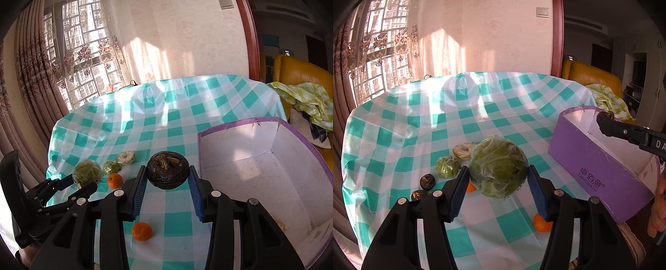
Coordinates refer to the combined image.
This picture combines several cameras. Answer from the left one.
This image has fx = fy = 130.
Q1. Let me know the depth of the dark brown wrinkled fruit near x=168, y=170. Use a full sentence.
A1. Looking through the camera, the dark brown wrinkled fruit near x=168, y=170 is about 10.7 cm away.

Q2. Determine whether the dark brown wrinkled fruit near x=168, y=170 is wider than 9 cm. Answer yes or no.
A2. no

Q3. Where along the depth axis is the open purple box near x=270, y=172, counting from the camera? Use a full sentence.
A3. The range from the camera to the open purple box near x=270, y=172 is 24.3 cm.

